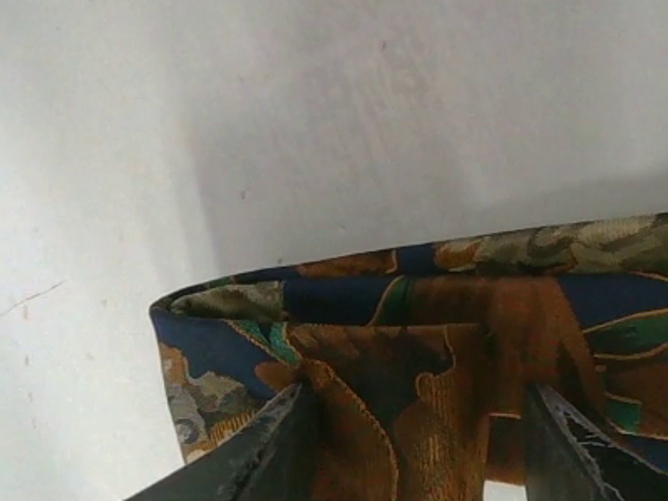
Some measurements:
Measured from the camera, the spot at [255, 190] is 19.0 cm away.
Looking through the camera, the spot at [501, 96] is about 14.4 cm away.
The vector from the spot at [509, 344] to the spot at [501, 96] has a length of 5.0 cm.
The distance from the camera to the spot at [350, 62] is 16.5 cm.
Measured point to point, the spot at [64, 471] and the spot at [260, 384] are 16.3 cm apart.
The estimated depth of the spot at [181, 201] from the camera is 20.8 cm.
The distance from the spot at [255, 190] to the spot at [181, 201] is 2.8 cm.
The z-distance from the camera to the spot at [509, 344] is 14.1 cm.
